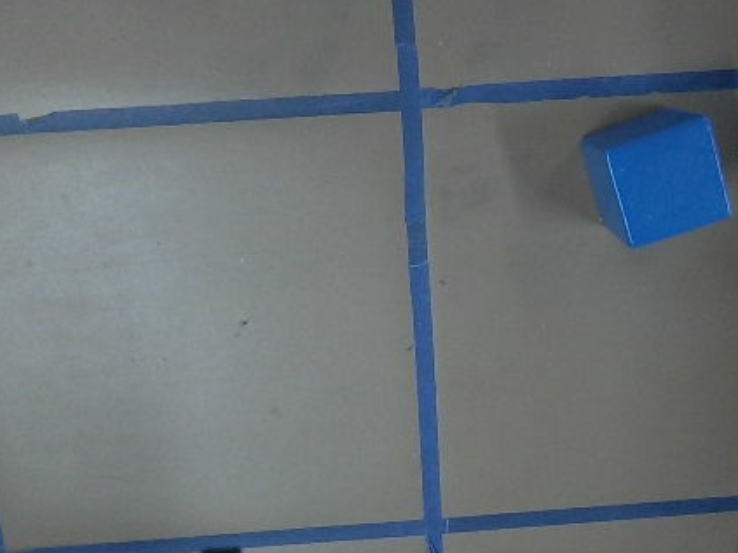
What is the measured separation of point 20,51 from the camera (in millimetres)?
396

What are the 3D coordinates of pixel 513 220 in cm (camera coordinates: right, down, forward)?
(7.4, -2.9, 41.2)

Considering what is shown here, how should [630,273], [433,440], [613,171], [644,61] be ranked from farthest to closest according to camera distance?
[433,440], [630,273], [644,61], [613,171]

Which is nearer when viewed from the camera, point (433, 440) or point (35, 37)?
point (35, 37)

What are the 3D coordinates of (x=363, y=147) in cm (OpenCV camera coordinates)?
(-0.2, -6.4, 40.4)

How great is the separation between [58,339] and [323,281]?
14.2 centimetres

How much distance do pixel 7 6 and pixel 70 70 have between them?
3.9 centimetres

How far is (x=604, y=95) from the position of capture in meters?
0.394

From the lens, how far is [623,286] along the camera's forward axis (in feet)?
1.379

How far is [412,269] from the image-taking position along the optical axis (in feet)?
1.380

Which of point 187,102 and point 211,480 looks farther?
point 211,480

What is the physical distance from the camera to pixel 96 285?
0.427 meters

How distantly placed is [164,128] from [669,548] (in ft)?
1.190

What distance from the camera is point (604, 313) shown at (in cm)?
42.5

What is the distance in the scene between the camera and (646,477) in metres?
0.450

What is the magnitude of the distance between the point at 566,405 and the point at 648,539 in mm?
100

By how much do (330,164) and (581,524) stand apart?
0.814ft

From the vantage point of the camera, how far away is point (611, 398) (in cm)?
43.8

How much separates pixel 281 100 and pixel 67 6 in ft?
0.352

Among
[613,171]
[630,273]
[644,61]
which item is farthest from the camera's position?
[630,273]

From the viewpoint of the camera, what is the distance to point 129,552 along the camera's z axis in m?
0.469

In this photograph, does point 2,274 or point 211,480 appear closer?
point 2,274

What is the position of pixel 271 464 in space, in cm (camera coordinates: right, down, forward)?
(-5.3, 10.4, 45.2)
